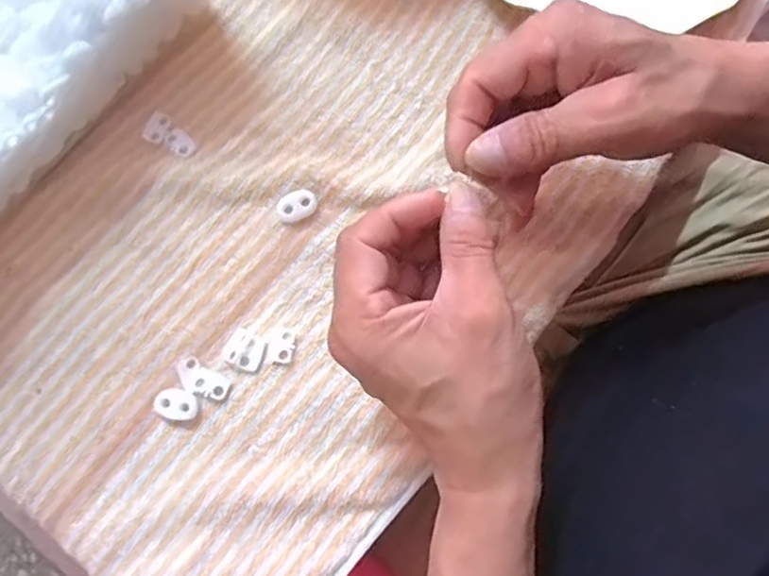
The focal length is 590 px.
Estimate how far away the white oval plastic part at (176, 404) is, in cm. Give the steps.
Opposite edges: (152, 404), (199, 404)
Physical span ≈ 2.4 cm
Span in pixels = 199 − 152 = 47 px
Depth = focal length × physical span / span in pixels = 590 × 2.4 / 47 = 30.1 cm
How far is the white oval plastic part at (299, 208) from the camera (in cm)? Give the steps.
Opposite edges: (277, 216), (316, 196)
Physical span ≈ 2.4 cm
Span in pixels = √((316 − 277)² + (216 − 196)²) = 44 px
Depth = focal length × physical span / span in pixels = 590 × 2.4 / 44 = 32.2 cm
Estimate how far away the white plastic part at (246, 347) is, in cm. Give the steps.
Opposite edges: (226, 342), (262, 362)
Physical span ≈ 2.2 cm
Span in pixels = √((262 − 226)² + (362 − 342)²) = 41 px
Depth = focal length × physical span / span in pixels = 590 × 2.2 / 41 = 31.7 cm
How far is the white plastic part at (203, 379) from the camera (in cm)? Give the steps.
Opposite edges: (176, 365), (227, 396)
Physical span ≈ 3.1 cm
Span in pixels = √((227 − 176)² + (396 − 365)²) = 60 px
Depth = focal length × physical span / span in pixels = 590 × 3.1 / 60 = 30.5 cm
